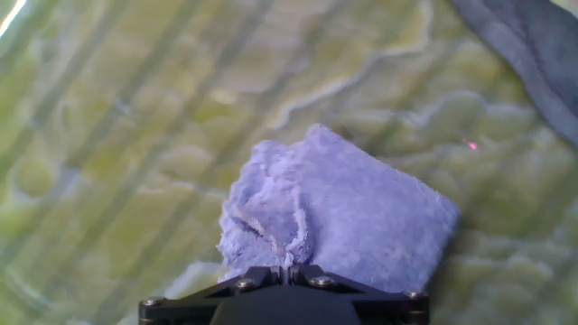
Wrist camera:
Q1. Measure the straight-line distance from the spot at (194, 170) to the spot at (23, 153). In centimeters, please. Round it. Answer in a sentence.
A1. Between the spot at (194, 170) and the spot at (23, 153), the distance is 12 cm.

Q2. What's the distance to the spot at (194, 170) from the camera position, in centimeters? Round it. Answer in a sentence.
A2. In this image, the depth of the spot at (194, 170) is roughly 29 cm.

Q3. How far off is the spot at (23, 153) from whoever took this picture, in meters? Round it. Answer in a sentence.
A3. The camera is separated from the spot at (23, 153) by 0.29 m.

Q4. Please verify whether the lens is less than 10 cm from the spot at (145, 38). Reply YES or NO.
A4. NO

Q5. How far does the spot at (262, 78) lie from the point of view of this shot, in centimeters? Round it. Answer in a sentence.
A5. Seen from the camera, the spot at (262, 78) lies at a depth of 28 cm.

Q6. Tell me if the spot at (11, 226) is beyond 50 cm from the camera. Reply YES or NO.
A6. NO

